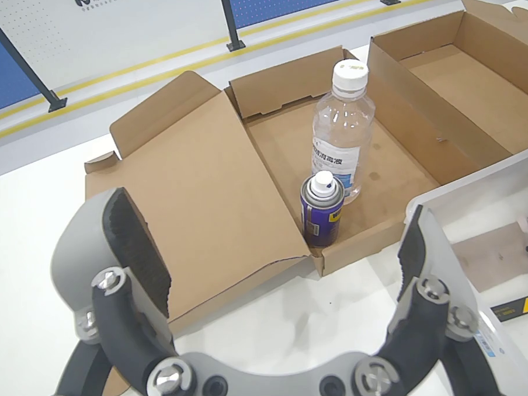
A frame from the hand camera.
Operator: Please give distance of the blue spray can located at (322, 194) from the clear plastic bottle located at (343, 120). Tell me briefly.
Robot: 0.073 m or so.
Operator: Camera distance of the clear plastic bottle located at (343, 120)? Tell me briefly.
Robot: 0.263 m, roughly.
